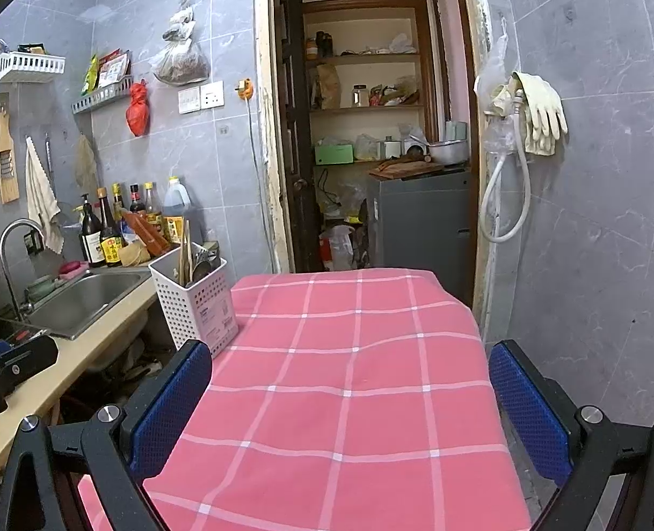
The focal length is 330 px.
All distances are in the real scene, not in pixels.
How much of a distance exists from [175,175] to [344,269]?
1.232 metres

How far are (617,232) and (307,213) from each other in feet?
5.168

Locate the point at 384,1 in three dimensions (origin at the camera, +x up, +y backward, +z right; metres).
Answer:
(1.791, -1.694, 0.362)

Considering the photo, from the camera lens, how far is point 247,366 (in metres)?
0.485

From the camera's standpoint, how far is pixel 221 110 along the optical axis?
3.147 ft

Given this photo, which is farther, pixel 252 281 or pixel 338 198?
pixel 338 198

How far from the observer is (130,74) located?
90.5cm

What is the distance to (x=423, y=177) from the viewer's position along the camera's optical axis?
1337mm

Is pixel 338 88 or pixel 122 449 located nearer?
pixel 122 449

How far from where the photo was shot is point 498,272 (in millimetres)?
1060

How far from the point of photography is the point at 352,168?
2.253m

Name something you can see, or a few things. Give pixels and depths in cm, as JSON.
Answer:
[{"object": "chopsticks", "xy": [187, 247], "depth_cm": 53.1}, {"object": "open doorway", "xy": [372, 129], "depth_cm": 219.4}, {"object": "cloth", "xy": [345, 413], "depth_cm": 37.5}]

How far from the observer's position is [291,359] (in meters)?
0.498

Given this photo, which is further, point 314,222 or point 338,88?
point 338,88

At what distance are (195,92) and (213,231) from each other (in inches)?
19.27

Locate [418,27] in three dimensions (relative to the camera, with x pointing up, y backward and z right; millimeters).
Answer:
(1602, -1747, 594)

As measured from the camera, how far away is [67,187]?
3.004 feet

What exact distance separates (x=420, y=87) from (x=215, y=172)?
65.25 inches
